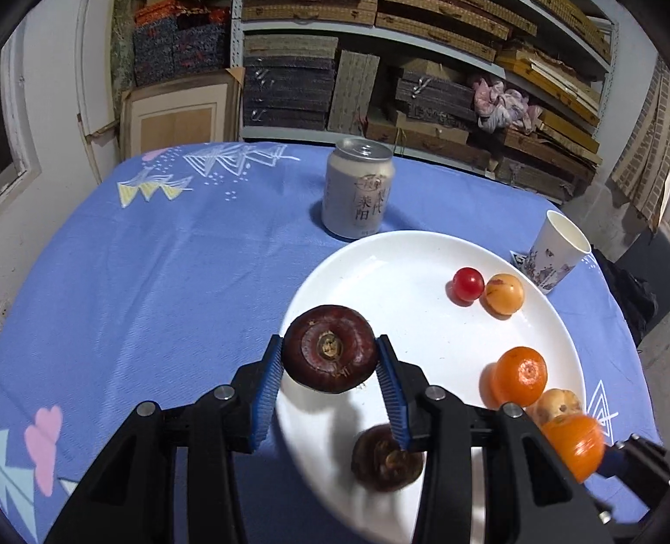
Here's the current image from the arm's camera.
### closer to camera: the small yellow-orange fruit at (505, 293) or the spot at (223, 412)?
spot at (223, 412)

### Depth to the spot at (398, 239), please. Answer in centimeters. Leave out the unit.
22.6

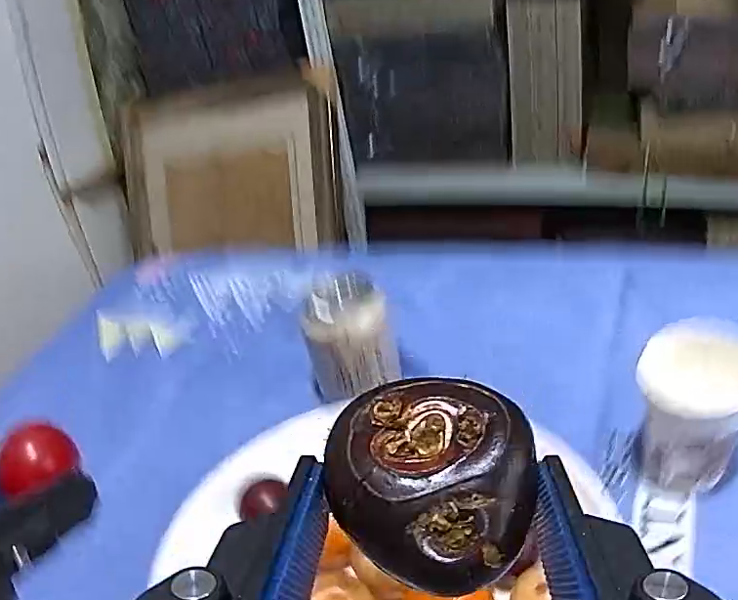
### closer to camera: the dark brown fruit at (431, 496) or the spot at (721, 107)?
dark brown fruit at (431, 496)

### Depth to the spot at (209, 9), please. Answer in centimeters. Leave out the unit.
142.4

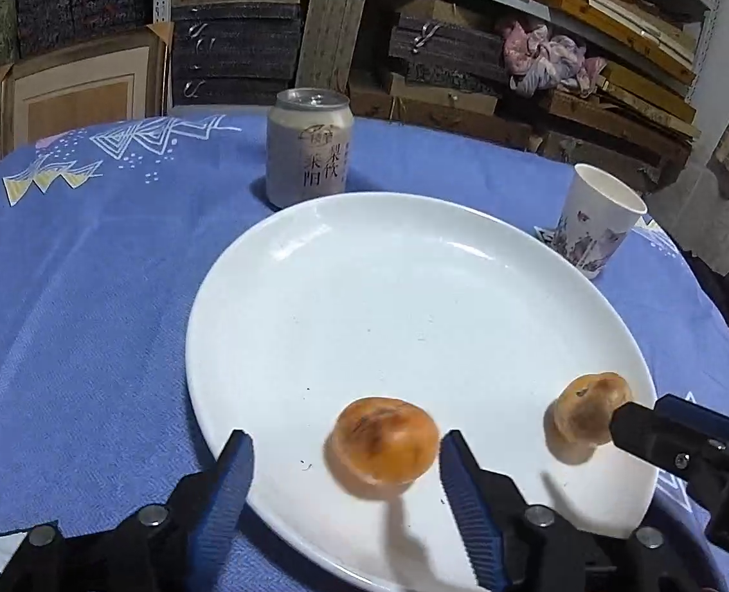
### closer to camera: the spot at (374, 443) or the white plate at (403, 278)?
spot at (374, 443)

### Depth to the spot at (561, 327), please. Answer in centimeters. Leave out the unit.
24.4

